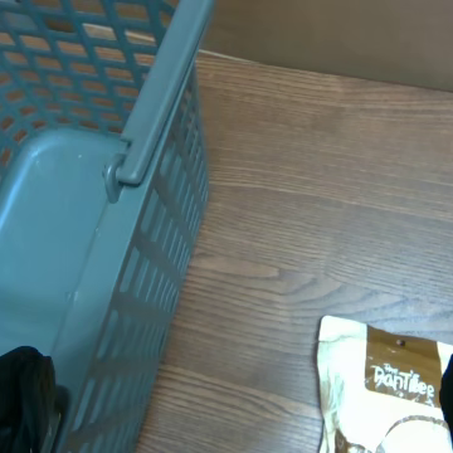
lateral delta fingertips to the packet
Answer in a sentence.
Seen from the wrist camera, the packet is offset from the fingertips by 5.0 in to the right.
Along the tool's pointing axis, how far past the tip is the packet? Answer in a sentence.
Only counting the approach direction, the packet is forward of the fingertip plane by 8.1 in.
